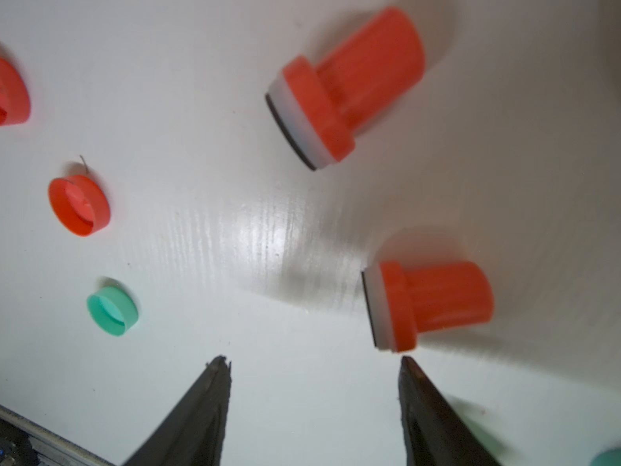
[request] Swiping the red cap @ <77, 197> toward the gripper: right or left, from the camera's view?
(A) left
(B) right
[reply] (B) right
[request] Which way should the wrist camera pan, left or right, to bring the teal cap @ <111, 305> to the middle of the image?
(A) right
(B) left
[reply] (B) left
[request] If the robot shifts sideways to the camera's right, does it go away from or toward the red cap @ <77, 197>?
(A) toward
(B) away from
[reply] (B) away from
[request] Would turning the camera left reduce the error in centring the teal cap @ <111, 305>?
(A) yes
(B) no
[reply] (A) yes
